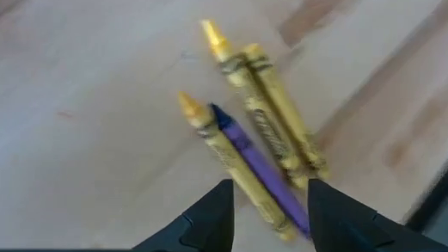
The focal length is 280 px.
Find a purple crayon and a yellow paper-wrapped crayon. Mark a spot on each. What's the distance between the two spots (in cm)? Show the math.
Purple crayon: pixel (266, 173), depth ≈ 13.8 cm
Yellow paper-wrapped crayon: pixel (231, 61), depth ≈ 12.6 cm
Difference across the image ≈ 5.4 cm
Depth difference = 13.8 − 12.6 = 1.2 cm
Distance = √(difference across the image² + depth difference²) = √(5.4² + 1.2²) = 5.5 cm
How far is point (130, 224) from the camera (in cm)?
11.8
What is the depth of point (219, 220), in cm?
7.1
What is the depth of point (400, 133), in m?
0.176
